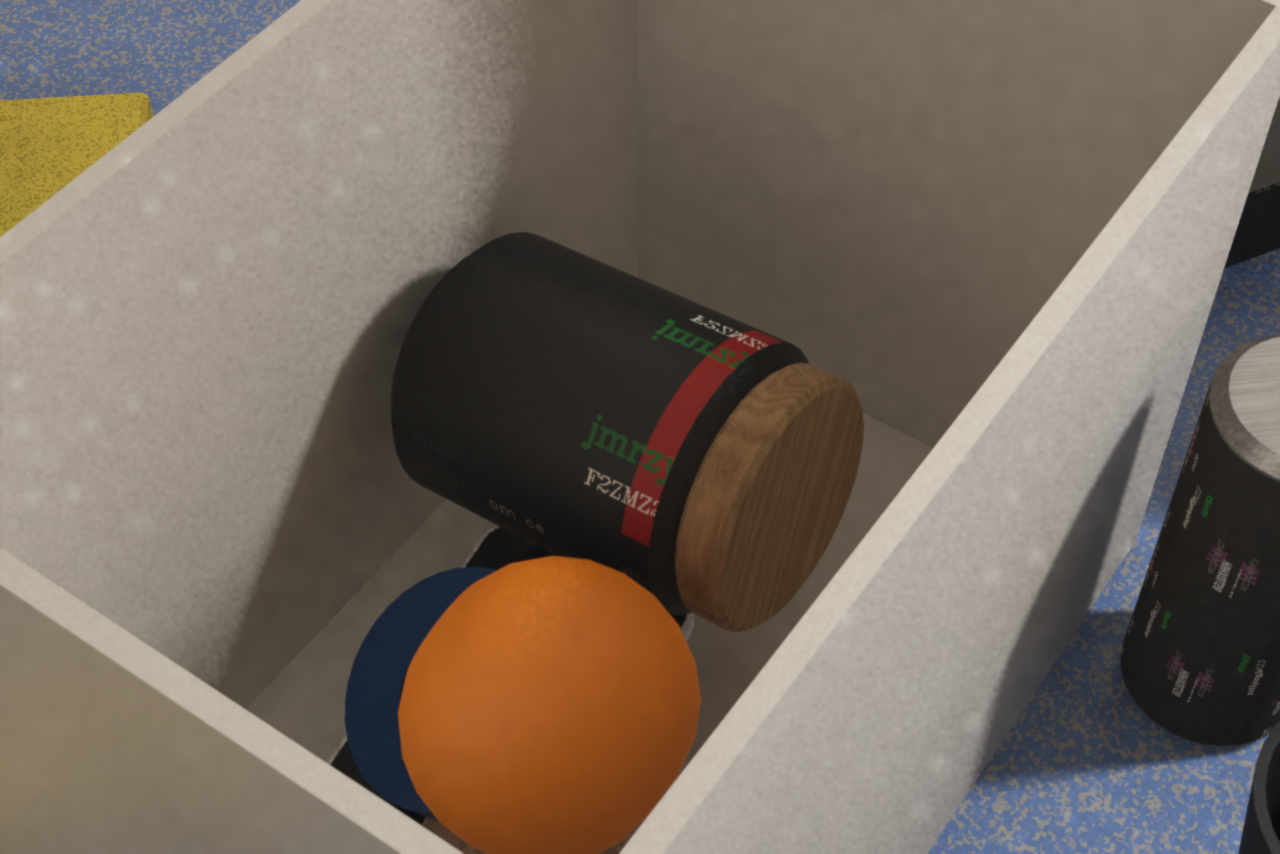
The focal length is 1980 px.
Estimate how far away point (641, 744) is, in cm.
45.0
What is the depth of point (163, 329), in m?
0.481
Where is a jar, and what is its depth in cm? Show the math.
Position in the image: (626, 428)
Endpoints: (414, 317), (834, 531)
Span in pixels = √((834 - 414)² + (531 - 317)²) = 471 px
True span ≈ 13.2 cm
Depth = focal length · true span / span in pixels = 1980 · 13.2 / 471 = 55.5 cm
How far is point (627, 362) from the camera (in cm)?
52.3
